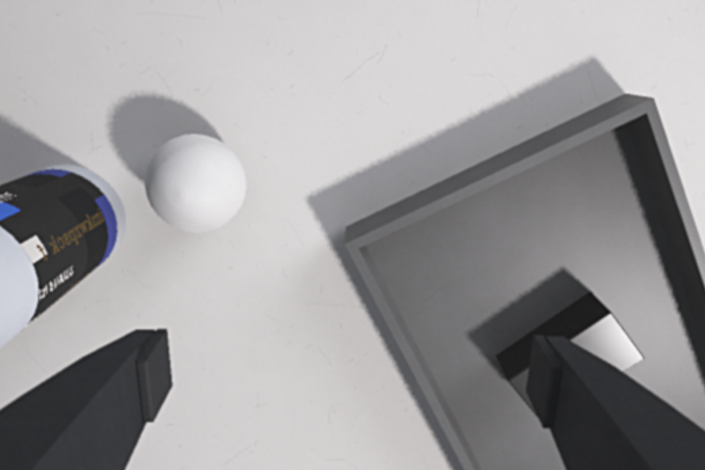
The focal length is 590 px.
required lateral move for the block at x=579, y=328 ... right
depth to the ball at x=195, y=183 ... 320 mm
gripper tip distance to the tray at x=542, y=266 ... 287 mm
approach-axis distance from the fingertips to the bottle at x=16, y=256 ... 133 mm
